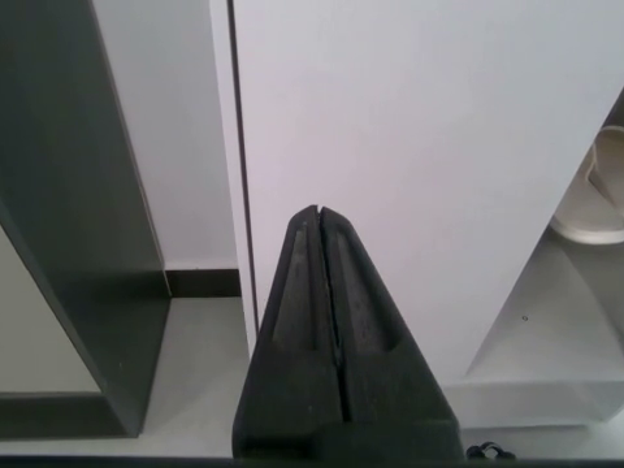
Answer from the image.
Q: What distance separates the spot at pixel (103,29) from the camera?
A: 517 mm
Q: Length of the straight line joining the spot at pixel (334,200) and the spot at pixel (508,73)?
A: 143 mm
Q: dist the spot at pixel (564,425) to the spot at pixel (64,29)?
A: 865 mm
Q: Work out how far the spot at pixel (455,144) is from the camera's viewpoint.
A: 318 mm
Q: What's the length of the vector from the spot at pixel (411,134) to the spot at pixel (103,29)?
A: 427 mm
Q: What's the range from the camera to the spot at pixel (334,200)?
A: 341 mm
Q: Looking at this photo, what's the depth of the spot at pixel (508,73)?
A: 284 mm
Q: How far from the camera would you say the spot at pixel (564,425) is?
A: 697 mm
